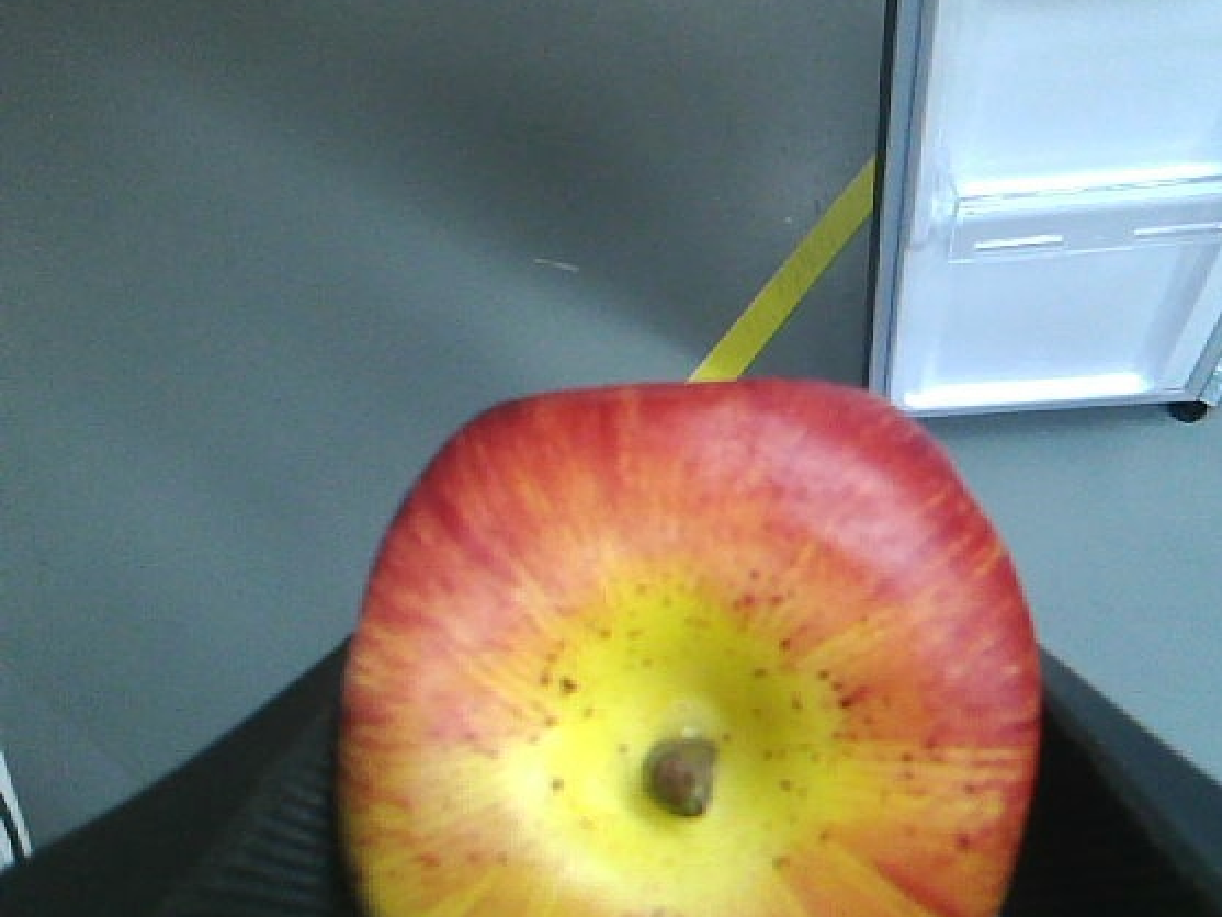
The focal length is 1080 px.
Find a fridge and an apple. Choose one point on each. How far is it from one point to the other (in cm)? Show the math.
Fridge: at (1144, 172), depth ≈ 94.6 cm
Apple: at (689, 716), depth ≈ 9.9 cm
Difference in the image plane ≈ 46.7 cm
Depth difference = 94.6 − 9.9 = 84.7 cm
Distance = √(difference in the image plane² + depth difference²) = √(46.7² + 84.7²) = 96.7 cm
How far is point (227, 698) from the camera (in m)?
1.23
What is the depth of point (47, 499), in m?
1.41
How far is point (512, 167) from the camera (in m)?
1.66
